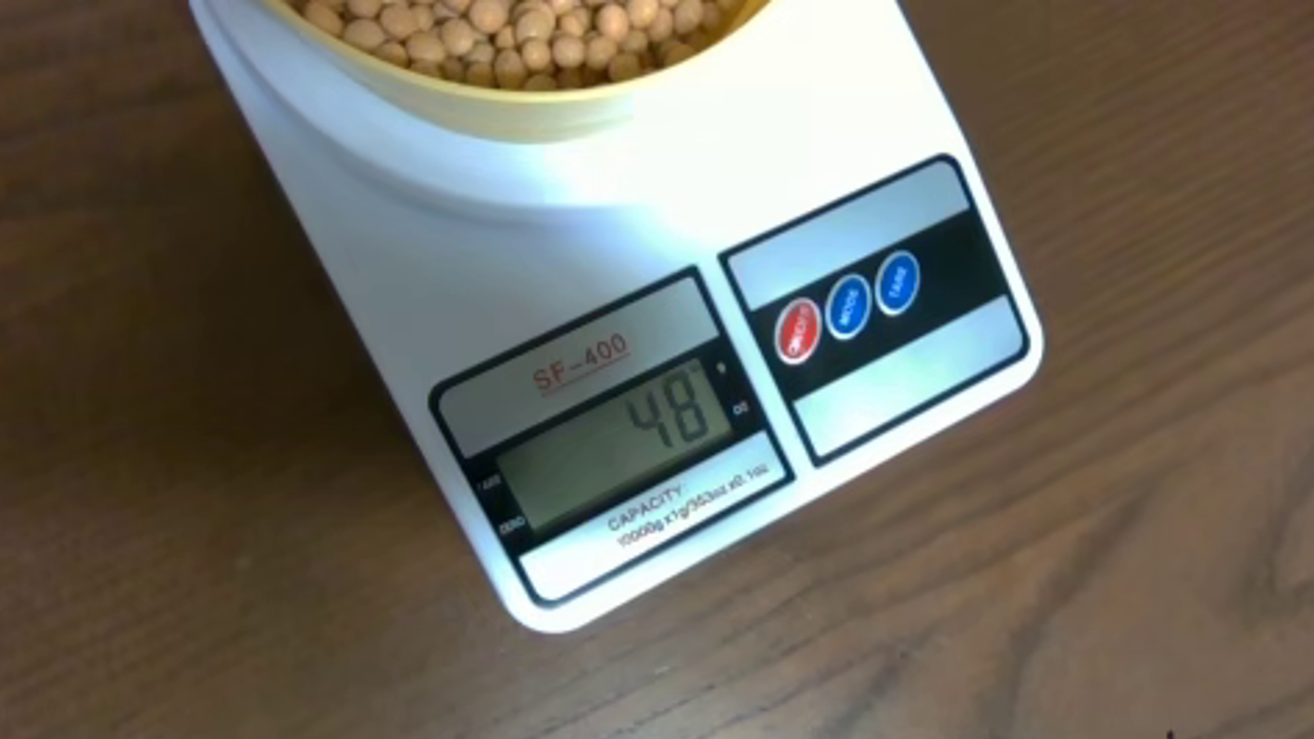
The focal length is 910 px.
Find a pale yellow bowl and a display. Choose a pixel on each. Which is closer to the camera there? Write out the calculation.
Pale yellow bowl: pixel (515, 115), depth ≈ 16.4 cm
Display: pixel (601, 454), depth ≈ 20.4 cm
Depths: 16.4 < 20.4
Answer: pale yellow bowl
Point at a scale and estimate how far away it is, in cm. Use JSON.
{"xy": [687, 306], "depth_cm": 20.7}
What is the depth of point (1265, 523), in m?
0.26
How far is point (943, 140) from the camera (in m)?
0.22
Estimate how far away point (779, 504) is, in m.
0.22
